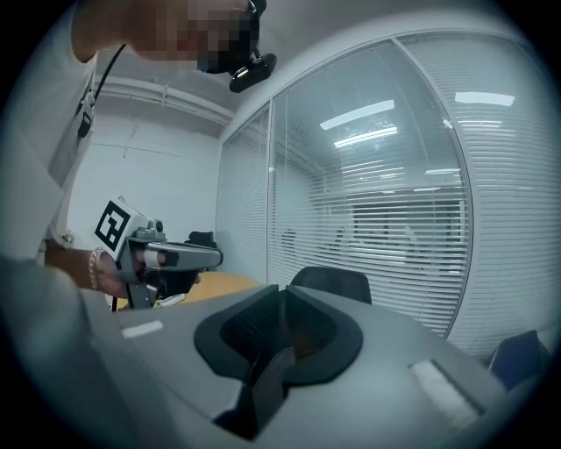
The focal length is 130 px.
<question>Which one is more in the foreground, the surface at x=244, y=190 or the surface at x=205, y=235? Use a full sentence.</question>
<answer>Of the two, the surface at x=244, y=190 and the surface at x=205, y=235, the one nearest the camera is the surface at x=244, y=190.</answer>
<question>Please report the distance between the lens and the surface at x=272, y=100. Use a full sentence.</question>
<answer>The scene depth at the surface at x=272, y=100 is 907 mm.</answer>
<question>Camera-to-surface at x=244, y=195 range? Use a full sentence.</question>
<answer>The scene depth at the surface at x=244, y=195 is 1135 mm.</answer>
<question>What is the Euclidean distance between the surface at x=371, y=289 and the surface at x=244, y=195? Use a full sentence.</question>
<answer>The surface at x=371, y=289 and the surface at x=244, y=195 are 1107 mm apart.</answer>
<question>Which is at less depth: the surface at x=371, y=289 or the surface at x=226, y=152? Use a full sentence.</question>
<answer>When the surface at x=371, y=289 and the surface at x=226, y=152 are compared by distance to the camera, the closer is the surface at x=371, y=289.</answer>
<question>does the surface at x=193, y=131 exceed 700 mm in distance from the camera
Write 1 for yes and 0 for no.</question>
<answer>1</answer>
<question>what is distance between the surface at x=226, y=152 and the surface at x=244, y=190
Use a full sentence.</question>
<answer>Measured in 3D, the distance from the surface at x=226, y=152 to the surface at x=244, y=190 is 841 mm.</answer>
<question>Judging from the image, how far is the surface at x=205, y=235 from the surface at x=272, y=100? Use a full sentence.</question>
<answer>distance from the surface at x=205, y=235 to the surface at x=272, y=100 is roughly 1693 mm</answer>
